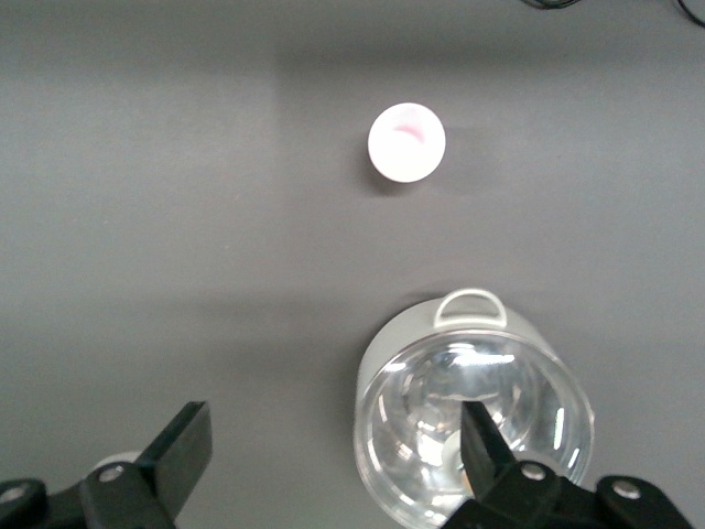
- pixel (508, 376) camera distance: 50.9 centimetres
- pixel (561, 121) ↔ pixel (285, 280) distance: 38.5 centimetres
- pixel (373, 170) observed depth: 52.1 centimetres
- pixel (169, 323) z distance from camera: 57.1 centimetres
- pixel (169, 323) to pixel (293, 301) dist: 17.3 centimetres
- pixel (373, 170) ↔ pixel (508, 376) distance: 29.7 centimetres
- distance from camera to pixel (485, 239): 52.8 centimetres
- sensor-to-pixel (561, 121) distance: 49.8 centimetres
